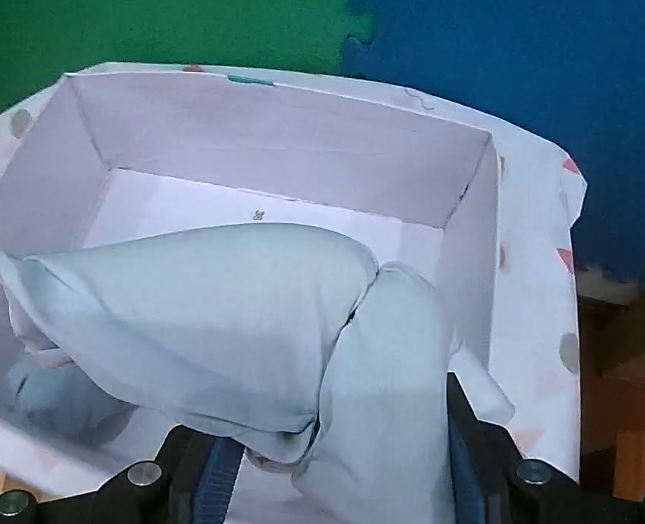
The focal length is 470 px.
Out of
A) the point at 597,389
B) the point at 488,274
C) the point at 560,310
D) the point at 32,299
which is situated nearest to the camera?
the point at 32,299

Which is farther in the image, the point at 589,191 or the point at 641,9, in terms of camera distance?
the point at 589,191

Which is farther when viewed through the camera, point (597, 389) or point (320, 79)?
point (597, 389)

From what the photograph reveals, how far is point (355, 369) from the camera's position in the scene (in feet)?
0.316

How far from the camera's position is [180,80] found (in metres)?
0.270

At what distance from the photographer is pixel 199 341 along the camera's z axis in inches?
3.75

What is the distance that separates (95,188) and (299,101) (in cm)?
19.3

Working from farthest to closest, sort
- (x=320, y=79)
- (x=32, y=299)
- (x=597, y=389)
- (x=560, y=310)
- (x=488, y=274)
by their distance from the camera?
(x=597, y=389)
(x=320, y=79)
(x=560, y=310)
(x=488, y=274)
(x=32, y=299)

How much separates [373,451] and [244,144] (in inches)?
10.26

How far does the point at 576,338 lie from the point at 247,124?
275 mm

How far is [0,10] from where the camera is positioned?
0.387 metres

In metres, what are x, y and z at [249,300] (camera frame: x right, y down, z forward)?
(-0.016, 0.008, 0.098)

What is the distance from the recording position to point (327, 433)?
0.092 meters

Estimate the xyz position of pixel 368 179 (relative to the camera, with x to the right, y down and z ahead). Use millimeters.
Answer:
(32, -57, 318)

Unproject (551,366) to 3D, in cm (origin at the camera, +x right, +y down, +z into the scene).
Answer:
(15.7, 7.1, 28.5)

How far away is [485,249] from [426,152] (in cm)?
8.2

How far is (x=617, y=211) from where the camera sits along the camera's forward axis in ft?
1.515

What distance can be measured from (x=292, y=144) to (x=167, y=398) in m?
0.237

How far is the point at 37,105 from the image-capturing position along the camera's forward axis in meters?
0.399

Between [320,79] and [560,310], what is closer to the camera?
[560,310]

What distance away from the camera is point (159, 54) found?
43.8 centimetres

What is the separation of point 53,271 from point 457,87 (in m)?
0.398

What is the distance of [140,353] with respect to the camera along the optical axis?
9.4 centimetres
